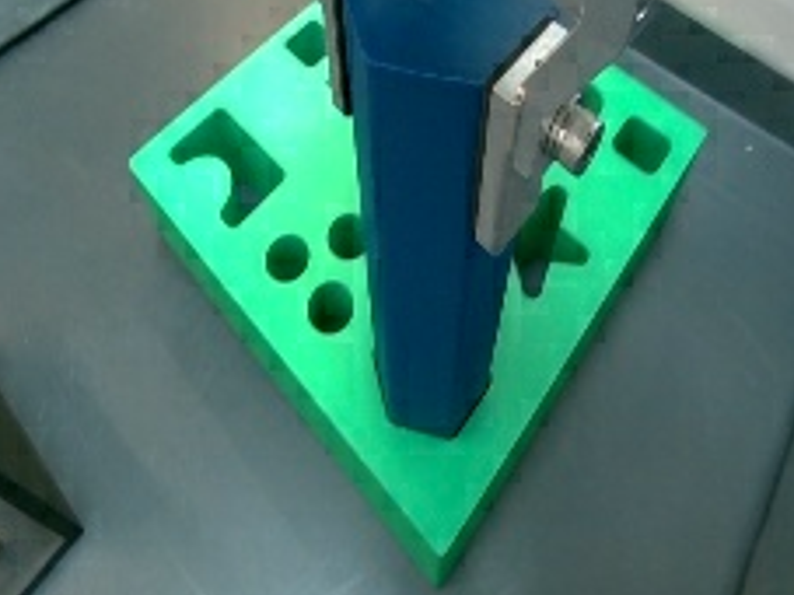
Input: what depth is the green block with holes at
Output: Roughly 329 millimetres from the viewpoint.
